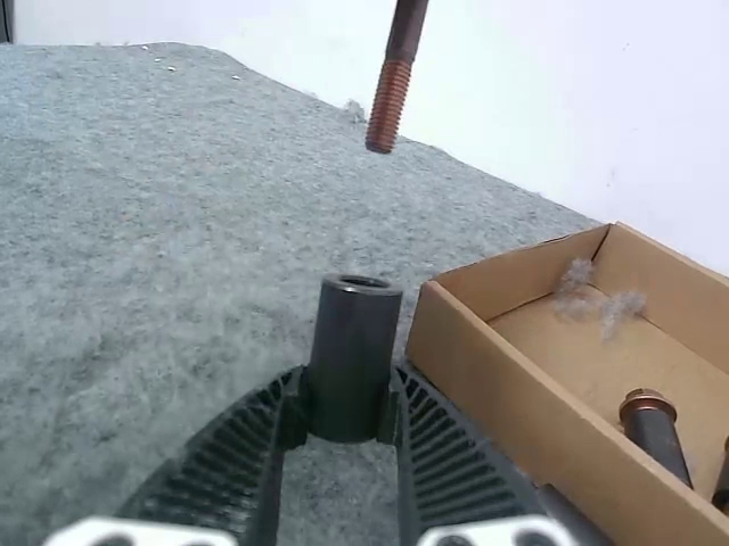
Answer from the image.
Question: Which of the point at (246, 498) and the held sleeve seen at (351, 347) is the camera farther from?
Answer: Looking at the point at (246, 498) and the held sleeve seen at (351, 347), the one further back is the held sleeve seen at (351, 347).

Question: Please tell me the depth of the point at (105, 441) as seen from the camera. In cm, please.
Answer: Along the camera's viewing axis, the point at (105, 441) is 16.3 cm out.

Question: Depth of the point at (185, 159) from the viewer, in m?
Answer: The z-distance from the camera to the point at (185, 159) is 0.347 m.

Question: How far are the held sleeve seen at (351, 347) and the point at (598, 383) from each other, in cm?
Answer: The straight-line distance between the held sleeve seen at (351, 347) and the point at (598, 383) is 16.7 cm.

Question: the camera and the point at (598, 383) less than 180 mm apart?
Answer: no

